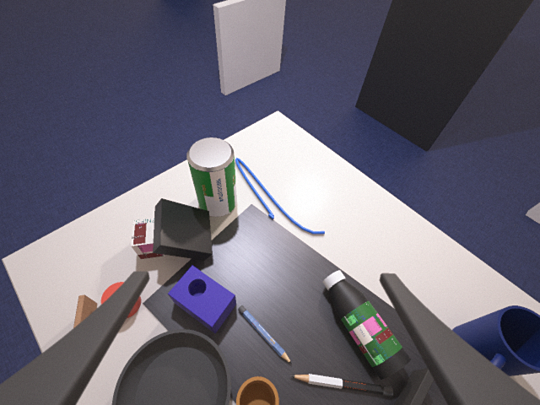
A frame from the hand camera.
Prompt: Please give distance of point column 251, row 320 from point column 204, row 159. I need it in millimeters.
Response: Around 226mm

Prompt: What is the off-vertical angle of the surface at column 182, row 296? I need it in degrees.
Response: Around 89°

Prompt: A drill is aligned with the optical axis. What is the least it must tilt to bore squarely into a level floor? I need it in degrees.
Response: Around 35°

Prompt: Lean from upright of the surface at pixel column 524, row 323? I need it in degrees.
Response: Around 0°

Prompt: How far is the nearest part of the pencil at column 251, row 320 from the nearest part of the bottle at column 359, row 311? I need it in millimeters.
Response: Around 83mm

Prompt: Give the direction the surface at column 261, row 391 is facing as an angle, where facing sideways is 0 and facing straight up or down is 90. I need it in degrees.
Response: Around 90°

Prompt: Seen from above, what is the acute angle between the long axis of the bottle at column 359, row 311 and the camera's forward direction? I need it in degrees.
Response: Around 34°

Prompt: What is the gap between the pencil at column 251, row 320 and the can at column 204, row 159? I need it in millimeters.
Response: Around 151mm

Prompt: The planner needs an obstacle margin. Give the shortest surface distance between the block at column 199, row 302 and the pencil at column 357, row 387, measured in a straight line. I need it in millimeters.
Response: Around 106mm

